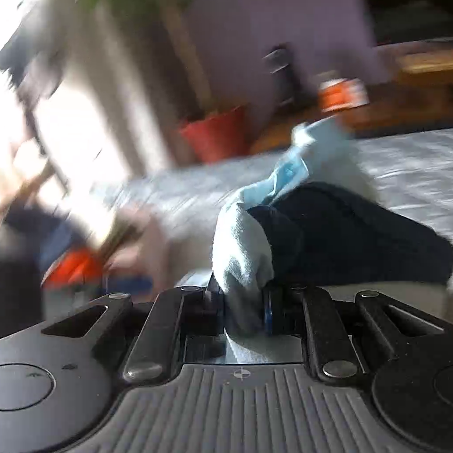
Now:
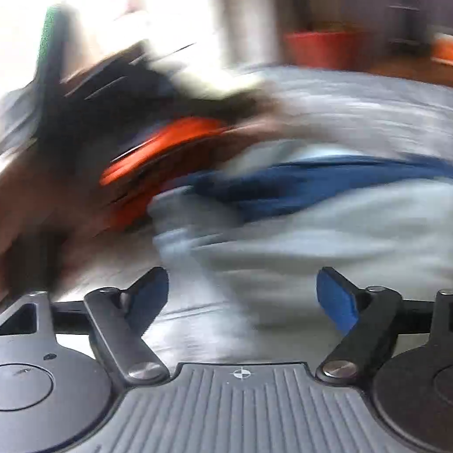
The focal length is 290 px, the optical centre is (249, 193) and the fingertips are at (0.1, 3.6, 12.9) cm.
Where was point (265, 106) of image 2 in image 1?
[143, 227]
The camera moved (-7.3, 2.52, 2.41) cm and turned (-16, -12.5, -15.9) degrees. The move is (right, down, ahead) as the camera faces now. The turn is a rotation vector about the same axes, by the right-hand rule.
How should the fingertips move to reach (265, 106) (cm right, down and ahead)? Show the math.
Match in image 1: (143, 227)
Lens distortion: too large to triangulate
Depth ≈ 31.6 cm
Right of the camera ≈ 1.8 cm
Down from the camera ≈ -9.8 cm
Offset = (right, down, depth) - fingertips = (1.8, -9.8, 31.6) - (0.1, 3.6, 12.9) = (1.7, -13.4, 18.7) cm
Between the fingers? no
